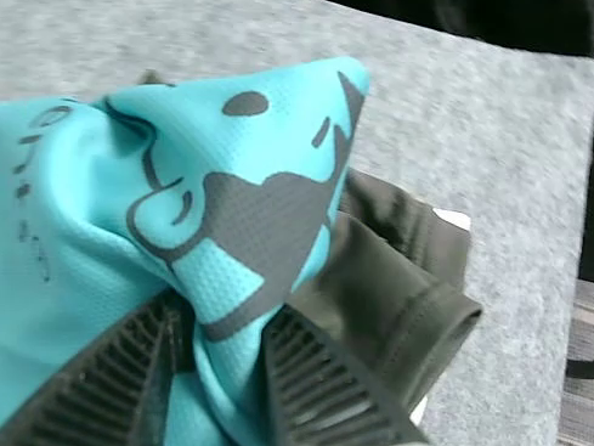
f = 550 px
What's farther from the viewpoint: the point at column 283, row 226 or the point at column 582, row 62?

the point at column 582, row 62

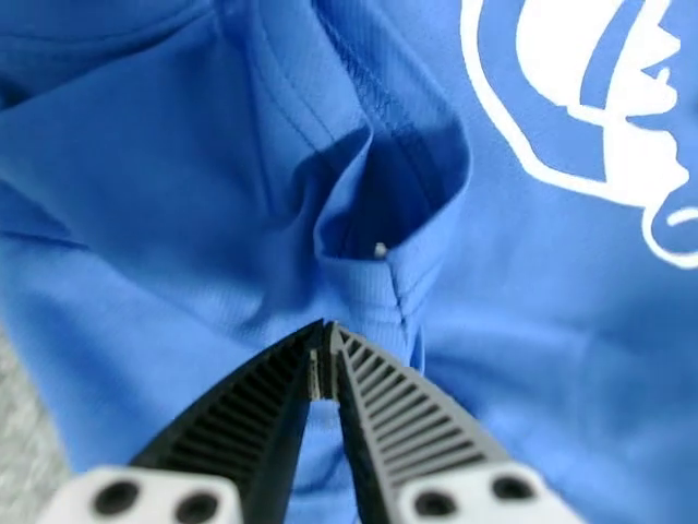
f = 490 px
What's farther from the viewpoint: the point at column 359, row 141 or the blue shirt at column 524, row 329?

the blue shirt at column 524, row 329

